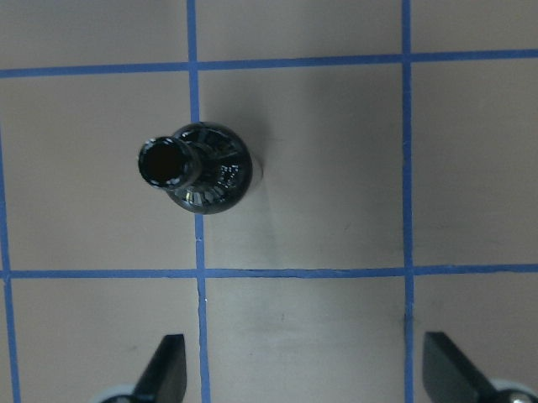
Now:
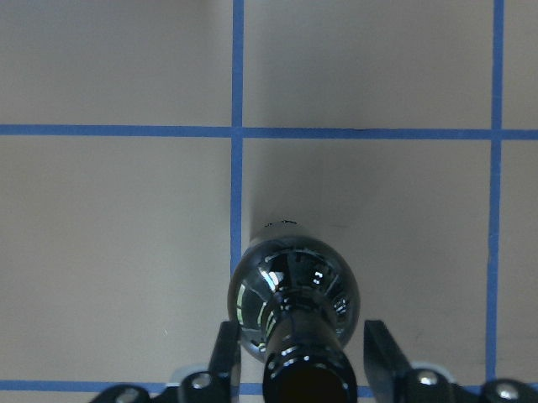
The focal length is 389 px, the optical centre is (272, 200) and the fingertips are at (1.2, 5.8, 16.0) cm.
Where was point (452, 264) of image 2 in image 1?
[373, 168]
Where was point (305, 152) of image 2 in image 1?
[248, 79]
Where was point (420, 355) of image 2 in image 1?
[348, 244]
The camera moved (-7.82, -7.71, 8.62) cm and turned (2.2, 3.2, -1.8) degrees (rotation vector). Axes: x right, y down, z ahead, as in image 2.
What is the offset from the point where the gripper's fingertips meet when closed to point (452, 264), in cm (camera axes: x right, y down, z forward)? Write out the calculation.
Match in image 1: (373, 168)
Lens distortion: small
With the camera's turn undone = (373, 168) rotated by (-2.2, -3.2, 1.8) degrees = (351, 186)
Disparity in x = 351 - 452 = -101 px
Pixels from centre = 351 - 272 = 79 px
Depth = (focal length × move right - pixels from centre × move ahead) / disparity = (389 × (-7.82) - 79 × 8.62) / (-101) = (-3041.98 - 680.98) / (-101) = -3722.96 / (-101) = 36.9 cm
Right of the camera = (x - centre x) × depth / focal length = (452 - 272) × 36.9 / 389 = 17.1 cm
Down from the camera = (y - centre y) × depth / focal length = (264 - 200) × 36.9 / 389 = 6.1 cm
Offset = (right, down, depth) - fingertips = (17.1, 6.1, 36.9) - (1.2, 5.8, 16.0) = (15.9, 0.3, 20.9) cm
Would closing now pinch that exact spot? no
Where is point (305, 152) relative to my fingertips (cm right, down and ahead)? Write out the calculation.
Match in image 1: (248, 79)
Lens distortion: small
With the camera's turn undone = (248, 79) rotated by (-2.2, -3.2, 1.8) degrees = (230, 94)
Disparity in x = 230 - 305 = -75 px
Pixels from centre = 230 - 272 = -42 px
Depth = (focal length × move right - pixels from centre × move ahead) / disparity = (389 × (-7.82) - (-42) × 8.62) / (-75) = (-3041.98 - (-362.04)) / (-75) = -2679.94 / (-75) = 35.7 cm
Right of the camera = (x - centre x) × depth / focal length = (305 - 272) × 35.7 / 389 = 3.0 cm
Down from the camera = (y - centre y) × depth / focal length = (152 - 200) × 35.7 / 389 = -4.4 cm
Offset = (right, down, depth) - fingertips = (3.0, -4.4, 35.7) - (1.2, 5.8, 16.0) = (1.8, -10.2, 19.7) cm
Would closing now pinch that exact spot? no
